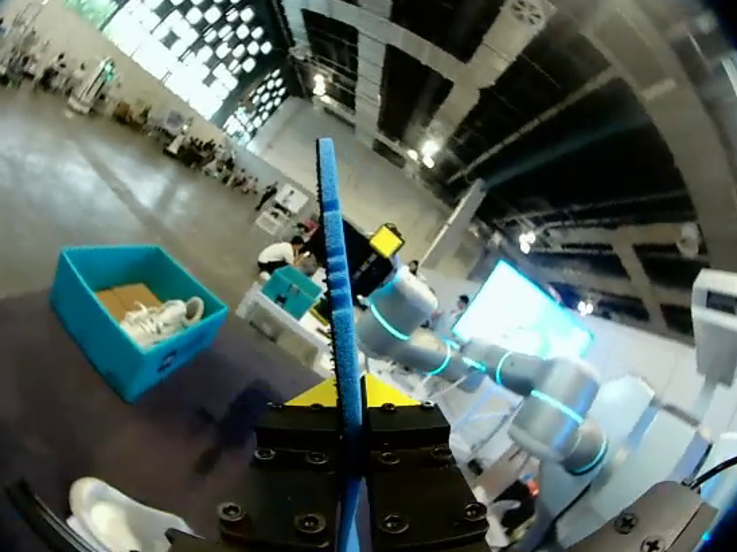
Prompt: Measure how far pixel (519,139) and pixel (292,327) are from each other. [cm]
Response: 642.6cm

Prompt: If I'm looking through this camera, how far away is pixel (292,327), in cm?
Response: 150.6cm

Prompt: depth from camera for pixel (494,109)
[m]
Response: 5.129m

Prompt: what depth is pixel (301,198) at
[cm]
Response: 748.7cm

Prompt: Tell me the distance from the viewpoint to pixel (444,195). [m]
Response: 8.229m

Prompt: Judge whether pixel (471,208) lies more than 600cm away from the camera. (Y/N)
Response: Y

